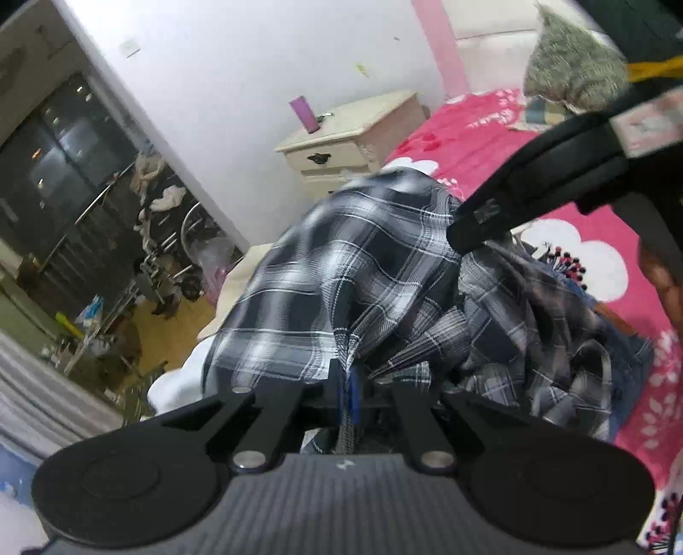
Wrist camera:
Quick one: depth of pixel (109, 129)?
about 207.1 centimetres
Camera distance of pixel (126, 239)?
about 244.4 centimetres
For this image, is pixel (233, 152) less than 70 centimetres away from the camera?
no
